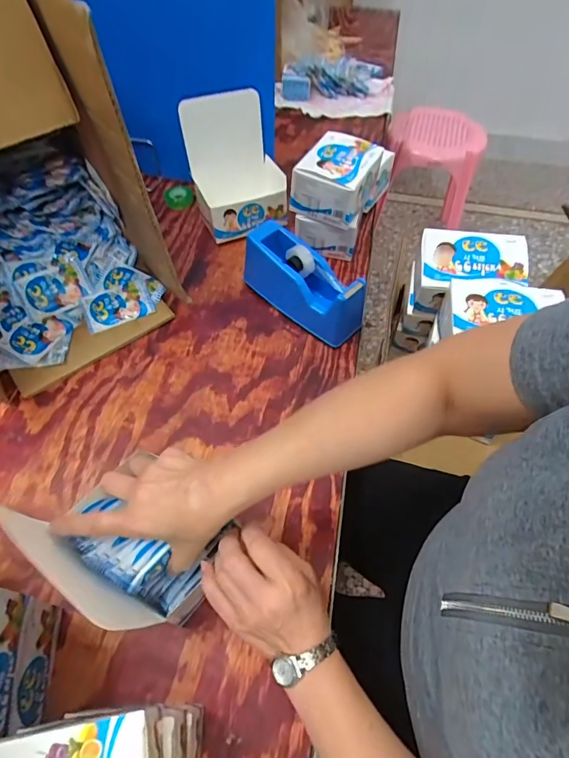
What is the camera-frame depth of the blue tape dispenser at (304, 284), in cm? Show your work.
Opposite edges: (245, 246), (361, 322)
Actual size across the line of sight ≈ 21.7 cm
Apparent size = √((361 - 245)² + (322 - 246)²) = 139 px
Focal length ≈ 420 px
Distance = focal length × actual size / apparent size = 420 × 21.7 / 139 = 65.6 cm
